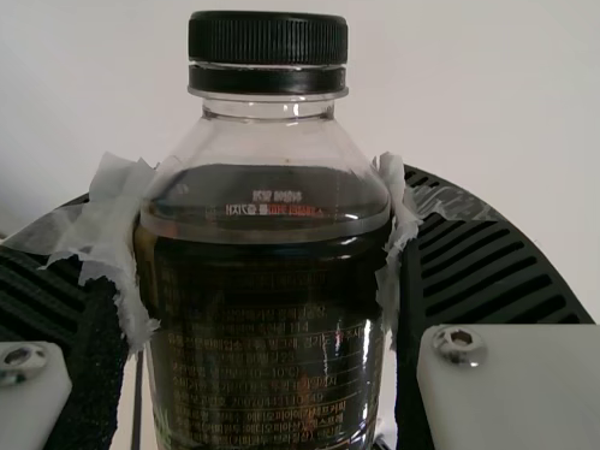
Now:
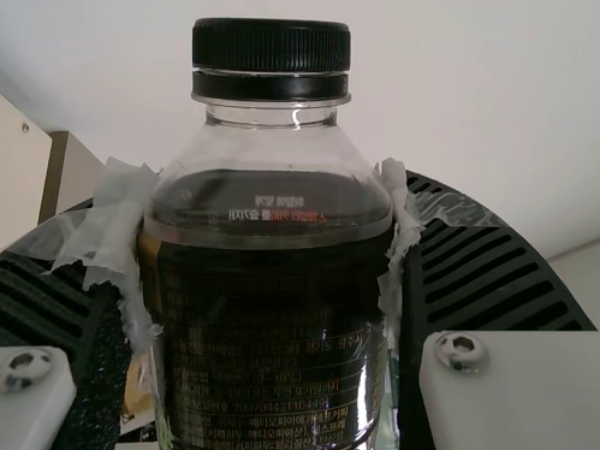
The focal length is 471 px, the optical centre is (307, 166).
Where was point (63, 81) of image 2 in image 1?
hidden
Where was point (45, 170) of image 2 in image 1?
hidden
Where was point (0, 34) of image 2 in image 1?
hidden
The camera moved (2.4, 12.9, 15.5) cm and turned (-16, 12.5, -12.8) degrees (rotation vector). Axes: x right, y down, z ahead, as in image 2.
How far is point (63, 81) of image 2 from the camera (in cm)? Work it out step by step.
Same point in image 1: hidden, so can't triangulate
Depth by eye ≈ 68.1 cm
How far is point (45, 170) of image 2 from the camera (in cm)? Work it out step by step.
Same point in image 1: hidden, so can't triangulate
Depth by eye ≈ 79.0 cm
